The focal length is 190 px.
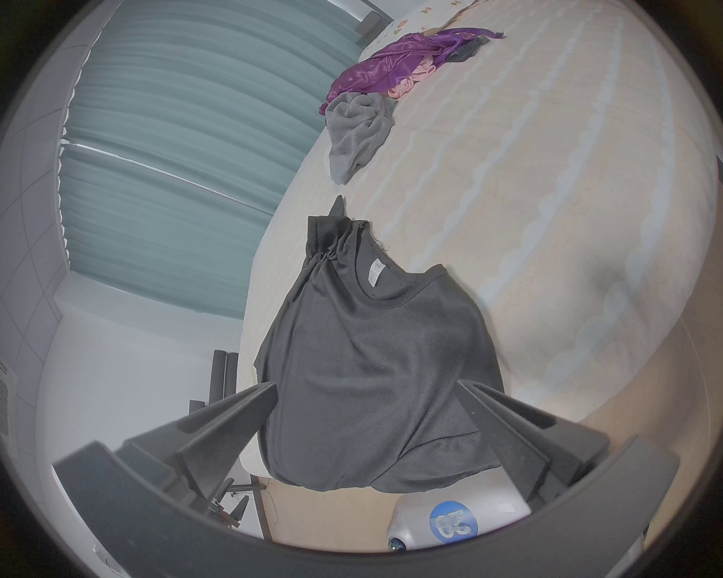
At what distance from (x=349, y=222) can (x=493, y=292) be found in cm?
24.5

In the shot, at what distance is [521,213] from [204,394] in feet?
9.498

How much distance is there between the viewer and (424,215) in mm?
208

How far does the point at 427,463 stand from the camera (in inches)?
4.75

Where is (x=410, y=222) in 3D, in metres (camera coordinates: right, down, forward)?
(0.059, -0.079, 0.222)

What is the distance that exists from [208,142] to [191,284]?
4.926 ft

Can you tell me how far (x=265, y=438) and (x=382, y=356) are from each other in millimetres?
445

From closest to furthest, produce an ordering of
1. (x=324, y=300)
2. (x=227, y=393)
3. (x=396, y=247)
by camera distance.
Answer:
(x=396, y=247) → (x=324, y=300) → (x=227, y=393)

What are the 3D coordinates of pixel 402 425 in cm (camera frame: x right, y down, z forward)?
(3.6, 12.0, 14.9)

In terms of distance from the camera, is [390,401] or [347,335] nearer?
[390,401]

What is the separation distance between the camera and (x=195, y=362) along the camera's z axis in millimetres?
1884

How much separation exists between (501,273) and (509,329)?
4.4cm

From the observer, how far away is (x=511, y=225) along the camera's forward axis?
0.130 metres

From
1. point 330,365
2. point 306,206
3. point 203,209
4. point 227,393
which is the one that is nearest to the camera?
point 330,365

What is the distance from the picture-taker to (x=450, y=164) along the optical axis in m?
0.193

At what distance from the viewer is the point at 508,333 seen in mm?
117

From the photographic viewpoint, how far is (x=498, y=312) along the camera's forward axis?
12.7 centimetres

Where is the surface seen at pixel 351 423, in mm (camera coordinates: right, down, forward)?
(-12, 156, 199)

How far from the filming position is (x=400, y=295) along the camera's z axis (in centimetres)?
20.1

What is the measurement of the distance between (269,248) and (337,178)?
699mm

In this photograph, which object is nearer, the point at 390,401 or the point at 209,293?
the point at 390,401

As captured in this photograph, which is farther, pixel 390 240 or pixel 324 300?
pixel 324 300

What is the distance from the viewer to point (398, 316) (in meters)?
0.196
